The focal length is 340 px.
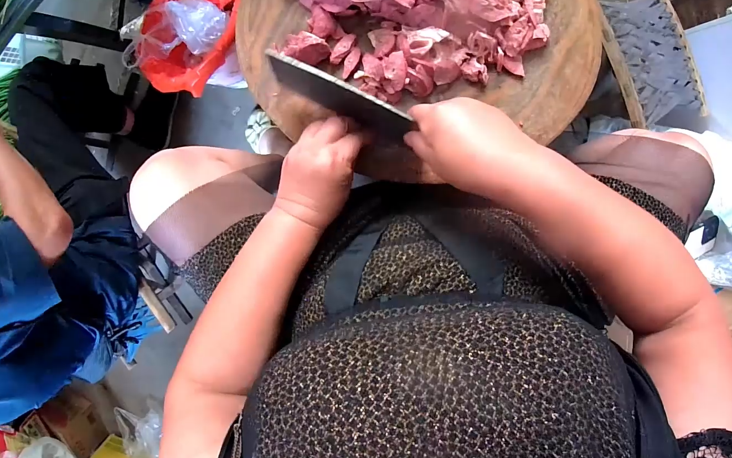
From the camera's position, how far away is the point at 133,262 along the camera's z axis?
528mm

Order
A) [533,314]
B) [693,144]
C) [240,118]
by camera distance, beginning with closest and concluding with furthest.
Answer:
1. [533,314]
2. [693,144]
3. [240,118]

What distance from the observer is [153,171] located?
0.33 m

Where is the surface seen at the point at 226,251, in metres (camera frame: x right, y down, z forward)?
(-0.152, 0.023, 0.348)

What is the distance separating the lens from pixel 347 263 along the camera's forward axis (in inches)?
12.75

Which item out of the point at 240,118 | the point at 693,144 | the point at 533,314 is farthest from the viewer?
the point at 240,118

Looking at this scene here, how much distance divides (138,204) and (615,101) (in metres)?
0.94

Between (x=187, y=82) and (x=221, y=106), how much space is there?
26.0 centimetres

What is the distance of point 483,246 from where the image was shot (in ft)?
1.00

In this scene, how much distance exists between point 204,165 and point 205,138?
0.49 metres

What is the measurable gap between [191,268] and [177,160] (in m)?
0.12

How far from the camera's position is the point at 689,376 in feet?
0.43

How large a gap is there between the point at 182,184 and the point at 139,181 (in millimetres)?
68

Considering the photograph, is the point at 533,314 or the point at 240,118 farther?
the point at 240,118

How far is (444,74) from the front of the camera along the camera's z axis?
0.34 meters

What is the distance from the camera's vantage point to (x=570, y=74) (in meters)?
0.33

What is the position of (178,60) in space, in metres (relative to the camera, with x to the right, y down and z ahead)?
(-0.407, -0.360, 0.583)

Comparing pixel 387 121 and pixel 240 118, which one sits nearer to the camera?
pixel 387 121

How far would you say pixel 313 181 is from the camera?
0.32 metres

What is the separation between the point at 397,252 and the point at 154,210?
270 millimetres

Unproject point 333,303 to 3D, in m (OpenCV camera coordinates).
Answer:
(-0.029, 0.064, 0.293)

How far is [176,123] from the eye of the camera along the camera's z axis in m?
0.78
